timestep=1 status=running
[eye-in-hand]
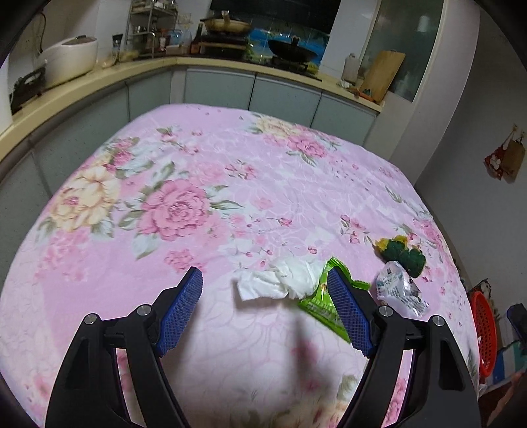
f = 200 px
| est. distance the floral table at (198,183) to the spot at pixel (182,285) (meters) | 0.155 |
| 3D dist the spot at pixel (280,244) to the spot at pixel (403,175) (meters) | 0.462 |
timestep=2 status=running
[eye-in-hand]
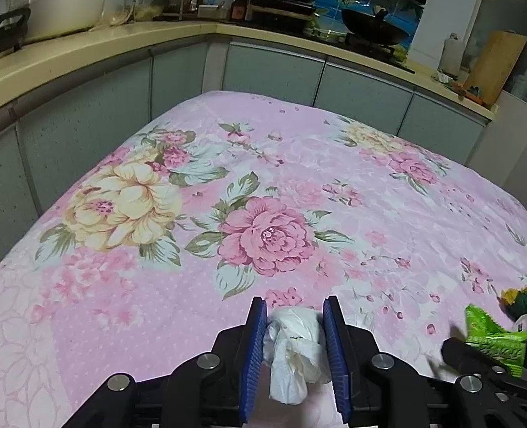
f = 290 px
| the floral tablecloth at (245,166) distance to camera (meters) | 0.294 |
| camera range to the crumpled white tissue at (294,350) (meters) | 0.102 |
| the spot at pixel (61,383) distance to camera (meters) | 0.111 |
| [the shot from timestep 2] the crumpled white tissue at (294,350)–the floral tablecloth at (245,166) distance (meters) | 0.218 |
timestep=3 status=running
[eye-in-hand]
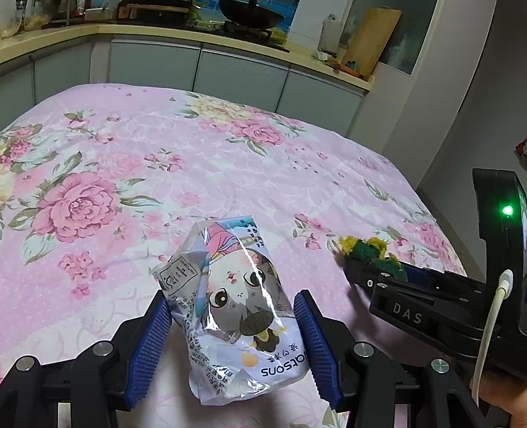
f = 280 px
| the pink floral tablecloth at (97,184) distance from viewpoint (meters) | 0.212 |
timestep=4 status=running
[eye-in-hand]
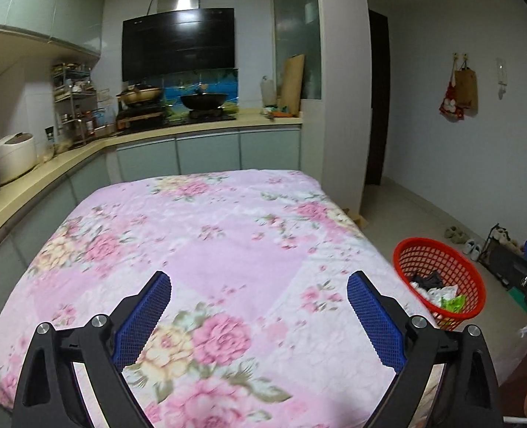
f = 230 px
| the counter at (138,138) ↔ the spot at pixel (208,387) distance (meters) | 1.271 |
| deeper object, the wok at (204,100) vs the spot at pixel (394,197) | spot at pixel (394,197) |
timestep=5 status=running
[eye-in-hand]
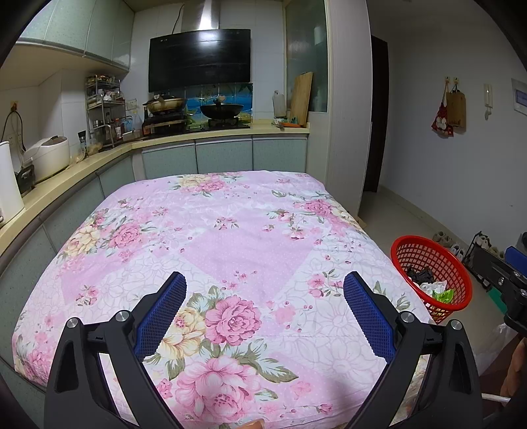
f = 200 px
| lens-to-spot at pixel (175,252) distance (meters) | 0.307 |
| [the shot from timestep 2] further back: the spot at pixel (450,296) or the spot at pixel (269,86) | spot at pixel (269,86) |
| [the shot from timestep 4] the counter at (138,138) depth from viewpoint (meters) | 1.088 |
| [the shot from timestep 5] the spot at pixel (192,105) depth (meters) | 1.471 |
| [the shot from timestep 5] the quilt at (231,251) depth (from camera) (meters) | 0.315 |
